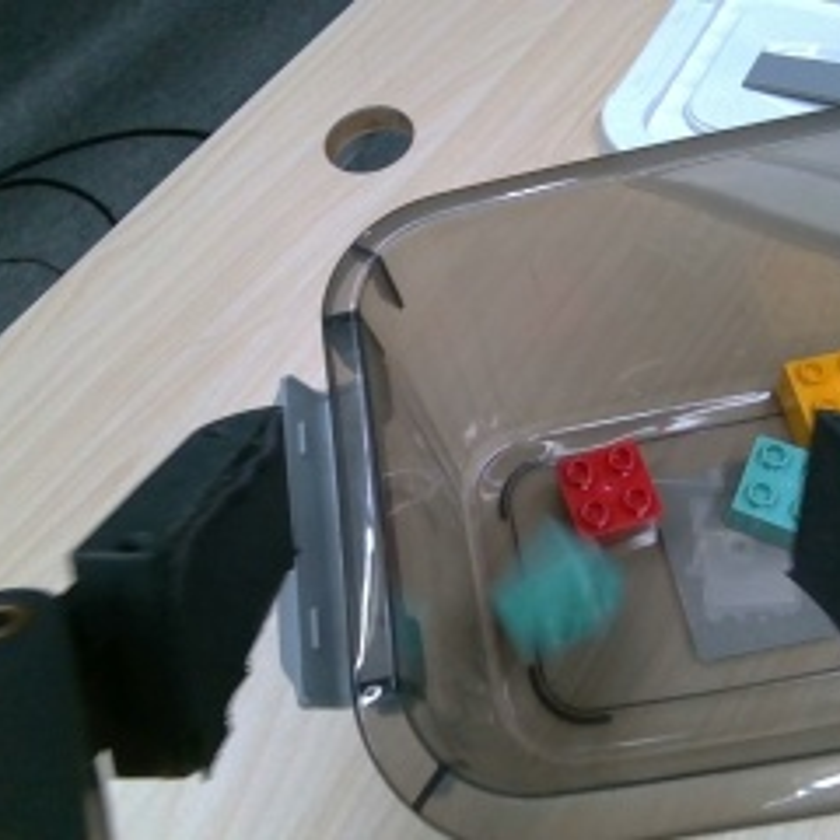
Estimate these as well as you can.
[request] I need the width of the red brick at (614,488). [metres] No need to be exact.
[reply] 0.03 m
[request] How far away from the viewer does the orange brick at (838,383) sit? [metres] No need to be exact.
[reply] 0.29 m
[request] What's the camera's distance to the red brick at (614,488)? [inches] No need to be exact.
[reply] 11 in
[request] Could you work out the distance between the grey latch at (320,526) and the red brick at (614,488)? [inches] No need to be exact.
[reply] 5 in
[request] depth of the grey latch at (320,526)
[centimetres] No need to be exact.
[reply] 20 cm
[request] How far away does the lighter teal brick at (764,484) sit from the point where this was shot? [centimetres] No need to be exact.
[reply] 27 cm
